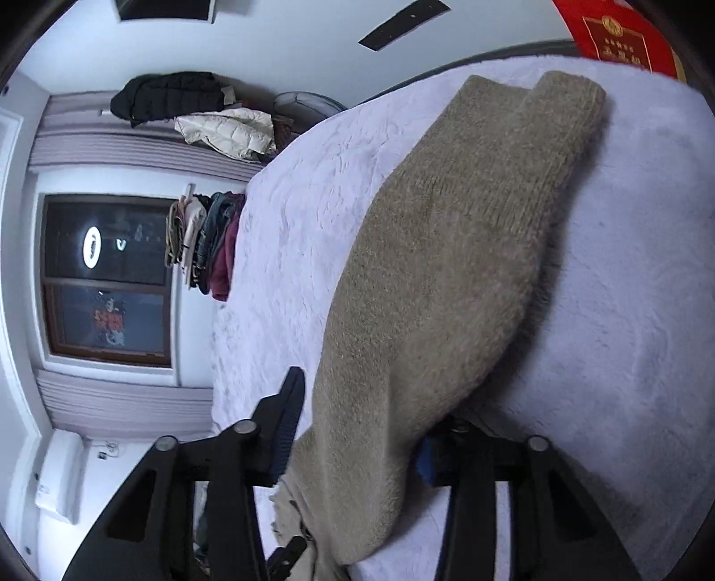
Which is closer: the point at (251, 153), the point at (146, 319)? the point at (251, 153)
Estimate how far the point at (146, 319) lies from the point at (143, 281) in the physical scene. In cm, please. 32 cm
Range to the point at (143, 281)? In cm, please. 161 cm
